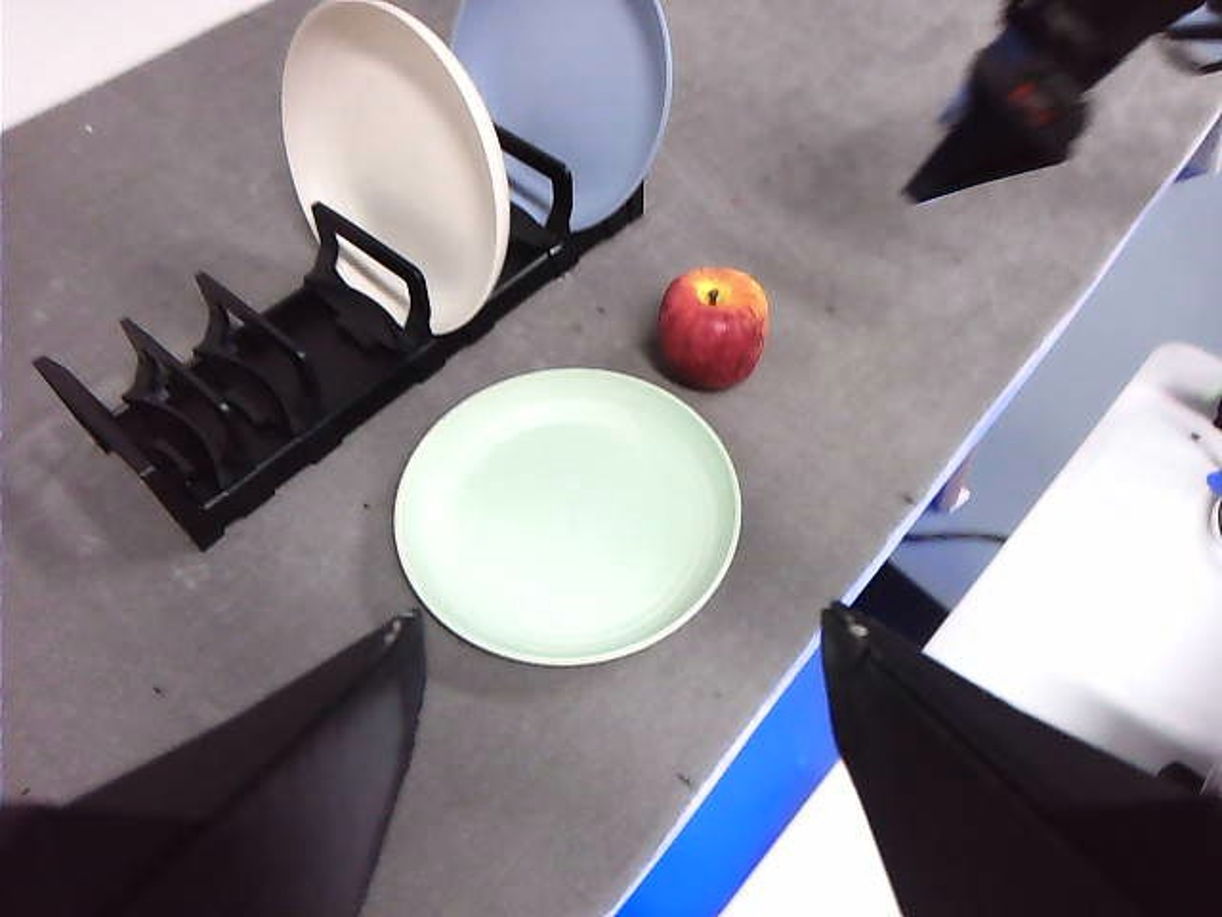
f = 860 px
Before I pick it up, is the apple wider than 40 mm? Return a boolean. True
